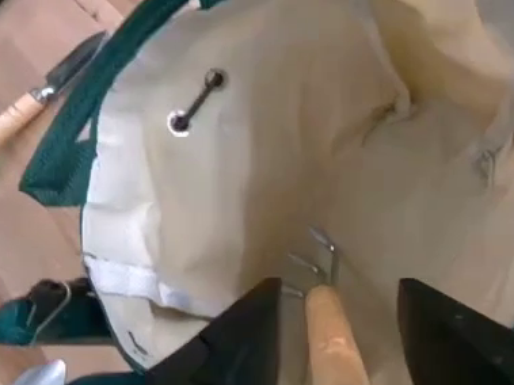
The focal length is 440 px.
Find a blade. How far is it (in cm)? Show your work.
Pixel: (75, 61)
Opposite edges: (49, 87), (105, 31)
Apparent size = sqrt((105 - 49)^2 + (87 - 31)^2) = 79 px
Real size ≈ 6.7 cm
Distance from the camera = focal length * real size / apparent size = 440 * 6.7 / 79 = 37.3 cm
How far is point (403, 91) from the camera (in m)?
0.250
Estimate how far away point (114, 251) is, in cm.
15.9
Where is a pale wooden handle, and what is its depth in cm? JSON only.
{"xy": [27, 107], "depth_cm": 36.6}
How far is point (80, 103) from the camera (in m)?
0.168
